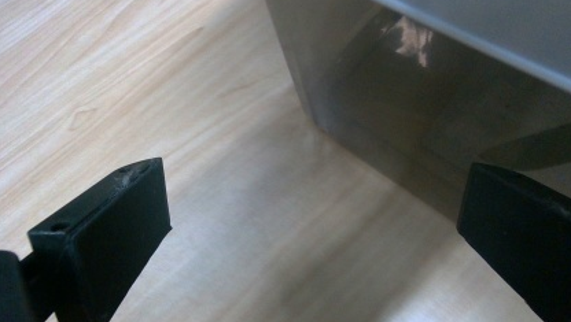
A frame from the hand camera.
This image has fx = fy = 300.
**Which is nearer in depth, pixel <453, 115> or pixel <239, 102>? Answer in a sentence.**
Pretty sure it's pixel <453, 115>.

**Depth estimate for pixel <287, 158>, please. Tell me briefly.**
16.9 centimeters.

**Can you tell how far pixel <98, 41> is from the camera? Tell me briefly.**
About 22.3 centimeters.

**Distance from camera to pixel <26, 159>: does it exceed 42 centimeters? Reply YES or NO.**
NO

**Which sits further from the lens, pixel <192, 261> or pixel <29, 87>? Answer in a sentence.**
I'd go with pixel <29, 87>.

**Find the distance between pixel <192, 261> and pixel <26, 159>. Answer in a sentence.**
I get 13.6 centimeters.

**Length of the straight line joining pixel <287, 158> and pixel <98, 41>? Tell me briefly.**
Estimated: 17.6 centimeters.

